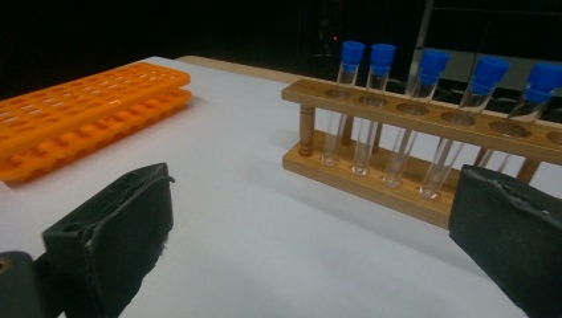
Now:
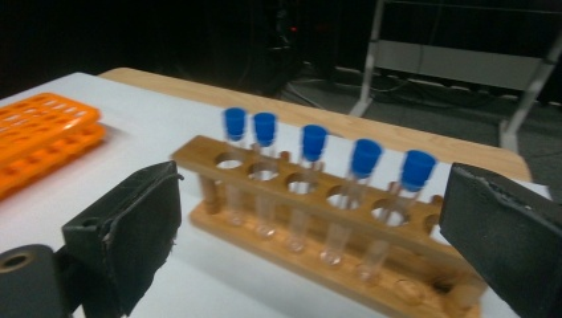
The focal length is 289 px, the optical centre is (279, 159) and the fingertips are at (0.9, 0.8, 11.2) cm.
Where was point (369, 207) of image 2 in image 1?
[486, 125]
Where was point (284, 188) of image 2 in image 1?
[399, 111]
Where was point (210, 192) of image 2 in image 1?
[308, 132]
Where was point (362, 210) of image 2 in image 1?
[480, 126]
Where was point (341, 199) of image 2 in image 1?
[456, 119]
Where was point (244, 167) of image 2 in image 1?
[355, 98]
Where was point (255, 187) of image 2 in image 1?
[369, 112]
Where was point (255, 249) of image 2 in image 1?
[349, 186]
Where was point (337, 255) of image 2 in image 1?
[433, 192]
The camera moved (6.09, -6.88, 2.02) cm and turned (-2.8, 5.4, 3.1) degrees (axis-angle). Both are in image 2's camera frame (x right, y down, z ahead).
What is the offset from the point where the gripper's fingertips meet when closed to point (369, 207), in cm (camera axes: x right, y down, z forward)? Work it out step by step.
Match in image 1: (486, 125)
Lens distortion: small
Corrected for the turn = (486, 125) rotated by (2.8, -5.4, -3.1) degrees = (446, 103)
Parallax in y = 103 - 207 = -104 px
Pixels from centre = 103 - 159 = -56 px
Depth = (focal length * move down - pixels from centre * move ahead) / parallax = (289 * (-6.88) - (-56) * 2.02) / (-104) = (-1988.32 - (-113.12)) / (-104) = -1875.2 / (-104) = 18.0 cm
Right of the camera = (x - centre x) * depth / focal length = (369 - 279) * 18.0 / 289 = 5.6 cm
Down from the camera = (y - centre y) * depth / focal length = (207 - 159) * 18.0 / 289 = 3.0 cm
Offset = (right, down, depth) - fingertips = (5.6, 3.0, 18.0) - (0.9, 0.8, 11.2) = (4.7, 2.2, 6.8) cm
If I closed now, would that point be between the fingertips? no
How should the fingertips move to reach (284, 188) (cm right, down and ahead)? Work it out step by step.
Match in image 1: (399, 111)
Lens distortion: small
Corrected for the turn = (399, 111) rotated by (2.8, -5.4, -3.1) degrees = (366, 93)
Parallax in y = 93 - 188 = -95 px
Pixels from centre = 93 - 159 = -66 px
Depth = (focal length * move down - pixels from centre * move ahead) / parallax = (289 * (-6.88) - (-66) * 2.02) / (-95) = (-1988.32 - (-133.32)) / (-95) = -1855 / (-95) = 19.5 cm
Right of the camera = (x - centre x) * depth / focal length = (284 - 279) * 19.5 / 289 = 0.3 cm
Down from the camera = (y - centre y) * depth / focal length = (188 - 159) * 19.5 / 289 = 2.0 cm
Offset = (right, down, depth) - fingertips = (0.3, 2.0, 19.5) - (0.9, 0.8, 11.2) = (-0.6, 1.2, 8.3) cm
If I closed now, would that point be between the fingertips? no
